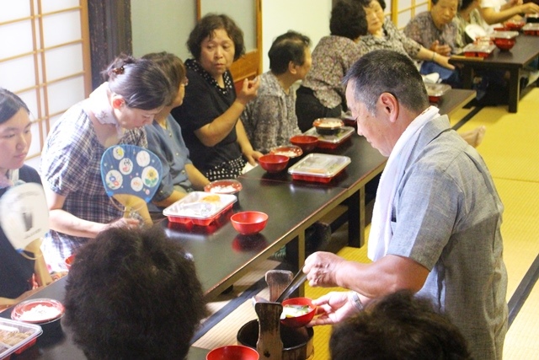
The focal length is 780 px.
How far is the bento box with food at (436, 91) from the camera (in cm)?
523.4
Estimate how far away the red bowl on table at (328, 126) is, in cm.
433.6
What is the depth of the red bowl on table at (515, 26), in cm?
802.3
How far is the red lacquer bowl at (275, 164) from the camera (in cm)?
375.4
